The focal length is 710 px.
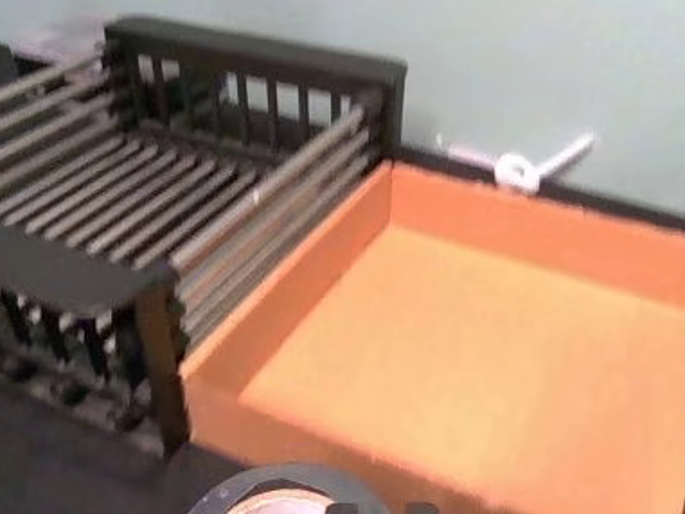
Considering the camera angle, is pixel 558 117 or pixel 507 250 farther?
pixel 558 117

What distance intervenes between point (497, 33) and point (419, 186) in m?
0.122

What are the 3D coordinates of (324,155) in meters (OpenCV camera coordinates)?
(-0.009, -0.053, 0.379)

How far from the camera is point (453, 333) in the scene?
360mm

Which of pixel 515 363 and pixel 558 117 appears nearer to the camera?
pixel 515 363

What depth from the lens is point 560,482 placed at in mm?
281

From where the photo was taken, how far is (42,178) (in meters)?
0.472

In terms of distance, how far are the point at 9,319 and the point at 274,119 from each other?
8.55 inches

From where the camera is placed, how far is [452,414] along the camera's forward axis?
0.313 metres

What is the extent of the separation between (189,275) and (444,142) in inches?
11.33

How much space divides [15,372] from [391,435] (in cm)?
17.3

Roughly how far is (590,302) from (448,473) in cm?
14.5

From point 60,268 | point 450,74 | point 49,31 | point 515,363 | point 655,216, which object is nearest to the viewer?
point 60,268

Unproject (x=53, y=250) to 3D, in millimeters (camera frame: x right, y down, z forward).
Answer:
(-108, -2, 267)

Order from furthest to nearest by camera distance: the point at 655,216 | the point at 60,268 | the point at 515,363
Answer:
the point at 655,216 > the point at 515,363 > the point at 60,268

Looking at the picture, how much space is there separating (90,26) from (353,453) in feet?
1.633

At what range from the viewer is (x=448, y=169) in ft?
1.674

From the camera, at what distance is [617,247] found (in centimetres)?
38.1

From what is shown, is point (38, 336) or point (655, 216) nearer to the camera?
point (38, 336)

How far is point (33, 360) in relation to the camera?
0.316 meters

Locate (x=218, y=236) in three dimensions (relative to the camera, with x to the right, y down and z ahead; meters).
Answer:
(-0.052, -0.008, 0.300)

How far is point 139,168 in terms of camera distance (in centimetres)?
49.5

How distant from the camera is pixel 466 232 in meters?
0.422
